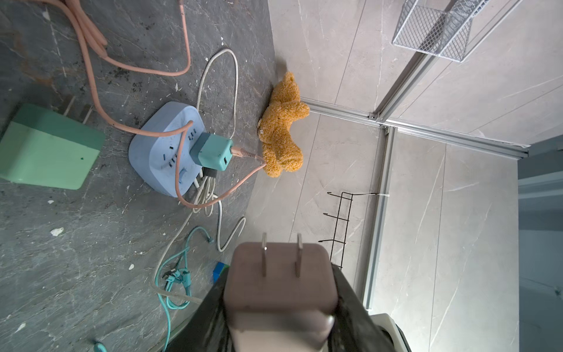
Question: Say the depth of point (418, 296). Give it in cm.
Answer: 64.2 centimeters

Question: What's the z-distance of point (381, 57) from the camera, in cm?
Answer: 55.4 centimeters

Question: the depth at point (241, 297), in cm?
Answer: 7.0 centimeters

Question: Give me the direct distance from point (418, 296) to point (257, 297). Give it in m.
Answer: 0.813 meters

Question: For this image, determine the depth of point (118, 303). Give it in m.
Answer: 0.246 meters

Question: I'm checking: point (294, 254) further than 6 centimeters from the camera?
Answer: Yes

